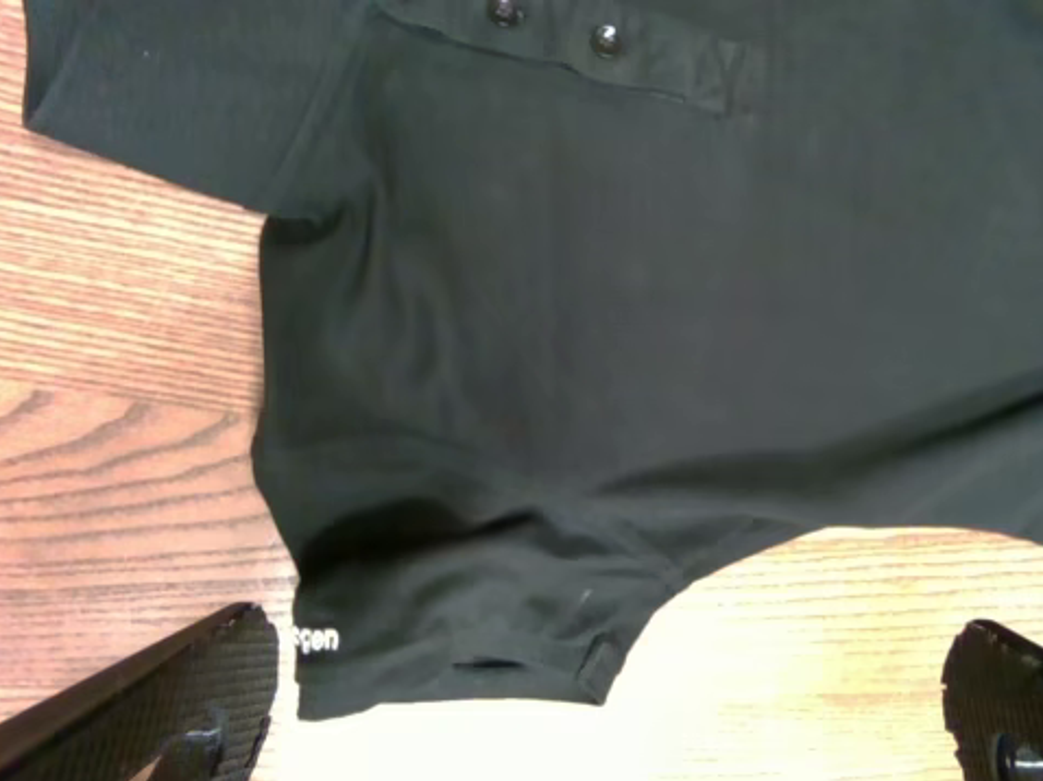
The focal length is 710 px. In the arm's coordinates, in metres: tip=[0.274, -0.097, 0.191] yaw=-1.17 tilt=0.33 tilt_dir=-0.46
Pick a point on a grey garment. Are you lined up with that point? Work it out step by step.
Grey garment: pixel (771, 273)
Where the gripper would land: (488, 362)
Error right in the picture: about 0.120 m
Error up in the picture: about 0.034 m
Picture right, in the arm's axes = (cos(yaw), sin(yaw)) = (cos(-1.17), sin(-1.17)) = (0.390, -0.921)
Picture up, in the arm's axes = (-sin(yaw), cos(yaw)) = (0.921, 0.390)
Move = error right * picture right + error up * picture up = 0.120 * (0.390, -0.921) + 0.034 * (0.921, 0.390) = (0.078, -0.097) m
New position = tip + move = (0.274, -0.097) + (0.078, -0.097) = (0.352, -0.194) m
Length of the move = sqrt(0.078^2 + (-0.097)^2) = 0.124 m
Lined up (within 0.02 m)? 0.124 >= 0.02, so no
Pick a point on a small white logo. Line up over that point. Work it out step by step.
Small white logo: pixel (310, 640)
Where the gripper would land: (488, 362)
Error right in the picture: about -0.077 m
Error up in the picture: about -0.116 m
Picture right, in the arm's axes = (cos(yaw), sin(yaw)) = (cos(-1.17), sin(-1.17)) = (0.390, -0.921)
Picture up, in the arm's axes = (-sin(yaw), cos(yaw)) = (0.921, 0.390)
Move = error right * picture right + error up * picture up = -0.077 * (0.390, -0.921) + (-0.116) * (0.921, 0.390) = (-0.137, 0.026) m
New position = tip + move = (0.274, -0.097) + (-0.137, 0.026) = (0.137, -0.071) m
Length of the move = sqrt((-0.137)^2 + 0.026^2) = 0.139 m
Lined up before moving (within 0.02 m)? 0.139 >= 0.02, so no
